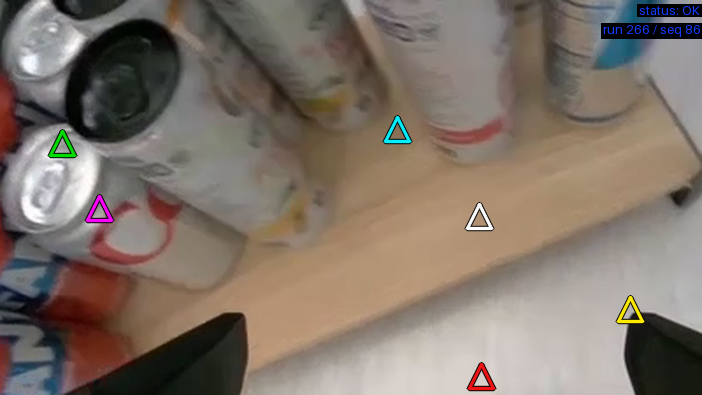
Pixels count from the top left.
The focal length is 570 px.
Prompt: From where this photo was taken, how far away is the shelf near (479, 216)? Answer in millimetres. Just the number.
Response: 320

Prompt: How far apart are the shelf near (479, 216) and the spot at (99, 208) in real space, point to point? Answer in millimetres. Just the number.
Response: 196

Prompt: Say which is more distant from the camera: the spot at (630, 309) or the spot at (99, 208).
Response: spot at (630, 309)

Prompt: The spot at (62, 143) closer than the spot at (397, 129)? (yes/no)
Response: yes

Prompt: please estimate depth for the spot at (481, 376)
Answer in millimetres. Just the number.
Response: 329

